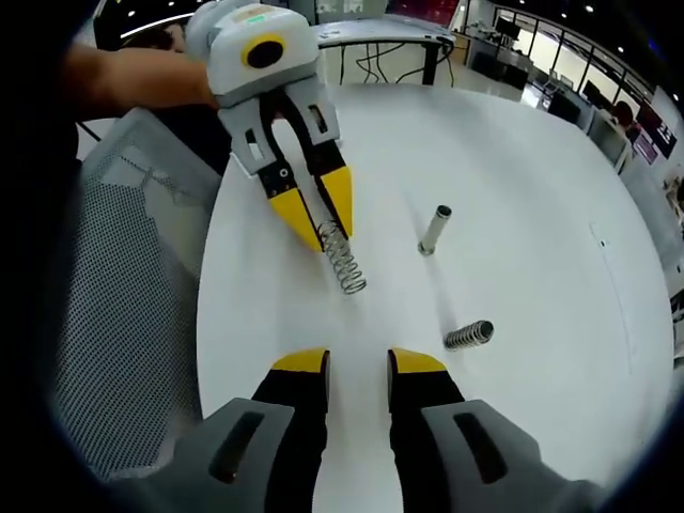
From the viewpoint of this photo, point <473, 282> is 7.4 inches away.
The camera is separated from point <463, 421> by 1.8 inches.
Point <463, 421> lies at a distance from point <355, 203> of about 8.5 inches.
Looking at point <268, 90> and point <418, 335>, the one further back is point <418, 335>.
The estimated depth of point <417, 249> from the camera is 8.1 inches.
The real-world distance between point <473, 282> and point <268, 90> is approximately 9.2 inches.
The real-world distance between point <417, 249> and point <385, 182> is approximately 3.6 inches.
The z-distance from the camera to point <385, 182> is 9.8 inches.
